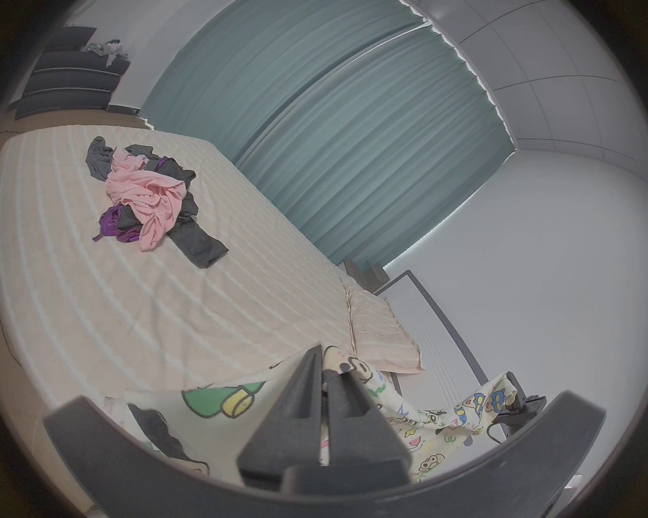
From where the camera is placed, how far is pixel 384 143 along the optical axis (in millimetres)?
1300

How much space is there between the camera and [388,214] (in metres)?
1.596

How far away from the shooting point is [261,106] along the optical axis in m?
1.162

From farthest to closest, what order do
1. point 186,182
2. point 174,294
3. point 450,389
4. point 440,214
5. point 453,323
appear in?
point 440,214, point 453,323, point 450,389, point 186,182, point 174,294

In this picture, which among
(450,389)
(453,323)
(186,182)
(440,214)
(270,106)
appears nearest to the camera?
(186,182)

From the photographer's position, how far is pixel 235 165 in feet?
4.470

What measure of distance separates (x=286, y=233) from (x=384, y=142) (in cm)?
115.8

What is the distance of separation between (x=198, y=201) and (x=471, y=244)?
175.4 centimetres

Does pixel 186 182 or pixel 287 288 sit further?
pixel 287 288

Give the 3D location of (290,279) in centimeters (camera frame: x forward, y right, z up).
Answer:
(79.2, -14.9, -9.4)

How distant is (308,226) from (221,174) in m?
0.901

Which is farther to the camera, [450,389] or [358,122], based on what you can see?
[358,122]

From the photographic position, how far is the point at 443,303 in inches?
39.07

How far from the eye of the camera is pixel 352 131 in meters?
1.267

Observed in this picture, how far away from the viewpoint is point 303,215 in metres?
1.601

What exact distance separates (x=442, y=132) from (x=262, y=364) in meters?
2.094

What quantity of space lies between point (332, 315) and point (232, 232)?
2.026 ft

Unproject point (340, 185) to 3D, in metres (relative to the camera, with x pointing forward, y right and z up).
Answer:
(1.476, 0.159, 0.654)

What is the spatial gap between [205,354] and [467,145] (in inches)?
92.42

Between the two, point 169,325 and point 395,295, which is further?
point 395,295

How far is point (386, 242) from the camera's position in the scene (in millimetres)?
1737

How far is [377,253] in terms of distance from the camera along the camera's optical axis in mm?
1785

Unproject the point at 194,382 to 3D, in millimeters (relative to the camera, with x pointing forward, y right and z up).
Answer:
(246, -248, -240)
